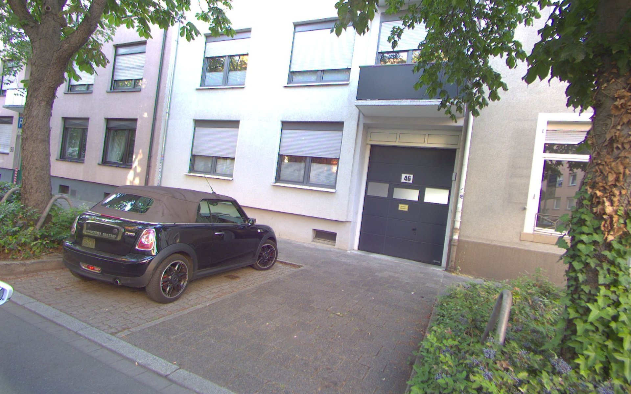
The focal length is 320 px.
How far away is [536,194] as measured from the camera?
7312 mm

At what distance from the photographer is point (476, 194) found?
25.6ft

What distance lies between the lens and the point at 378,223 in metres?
9.41

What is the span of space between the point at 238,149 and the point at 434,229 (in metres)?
6.56

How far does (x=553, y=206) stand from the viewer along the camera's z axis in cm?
737

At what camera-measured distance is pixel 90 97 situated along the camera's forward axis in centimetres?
1428

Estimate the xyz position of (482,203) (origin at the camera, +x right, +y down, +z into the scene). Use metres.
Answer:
(3.96, -0.06, 7.73)

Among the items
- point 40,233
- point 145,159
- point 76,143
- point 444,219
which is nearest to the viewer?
point 40,233

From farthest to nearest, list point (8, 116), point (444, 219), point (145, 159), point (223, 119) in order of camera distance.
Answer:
point (8, 116) → point (145, 159) → point (223, 119) → point (444, 219)

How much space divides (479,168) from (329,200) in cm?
391

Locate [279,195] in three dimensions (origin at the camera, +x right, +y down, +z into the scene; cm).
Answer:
(-116, -32, 1001)

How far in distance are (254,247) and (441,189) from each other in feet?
17.7

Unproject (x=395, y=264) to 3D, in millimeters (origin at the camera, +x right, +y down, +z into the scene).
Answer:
(1970, 1411, 8161)

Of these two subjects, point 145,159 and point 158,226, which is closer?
point 158,226

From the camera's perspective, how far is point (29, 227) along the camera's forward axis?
16.8 ft

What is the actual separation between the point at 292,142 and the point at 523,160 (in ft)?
20.1

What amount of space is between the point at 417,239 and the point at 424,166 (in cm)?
193

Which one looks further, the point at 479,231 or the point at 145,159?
the point at 145,159

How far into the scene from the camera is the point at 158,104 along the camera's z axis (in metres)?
12.4

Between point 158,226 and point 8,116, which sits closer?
point 158,226

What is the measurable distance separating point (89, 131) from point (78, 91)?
86.3 inches

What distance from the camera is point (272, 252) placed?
6.55 metres

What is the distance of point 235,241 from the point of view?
538 centimetres
